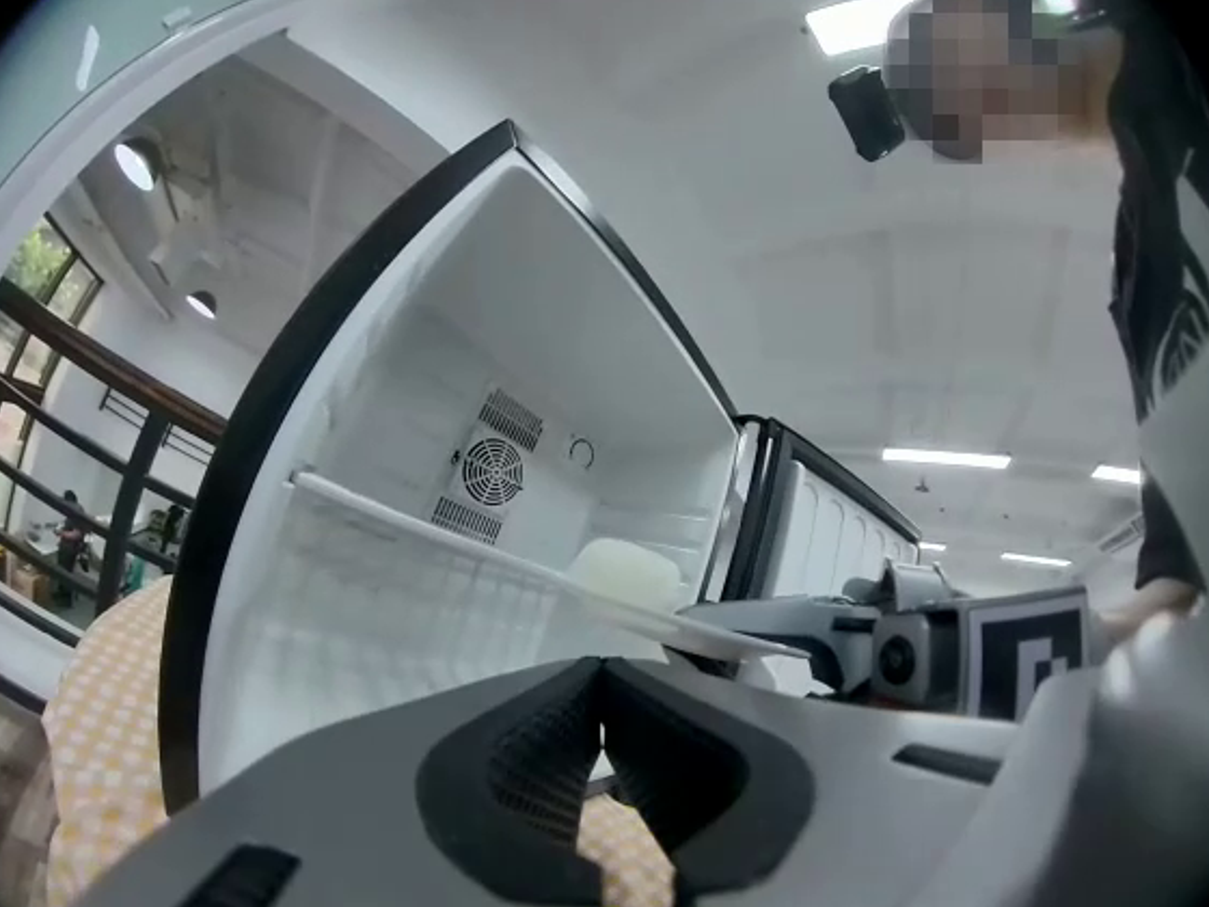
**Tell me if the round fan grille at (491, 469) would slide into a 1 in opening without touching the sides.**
no

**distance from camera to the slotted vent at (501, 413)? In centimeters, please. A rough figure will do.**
39 cm

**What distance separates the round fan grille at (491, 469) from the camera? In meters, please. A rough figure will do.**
0.39 m

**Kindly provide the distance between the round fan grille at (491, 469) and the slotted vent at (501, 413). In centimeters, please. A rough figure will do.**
7 cm

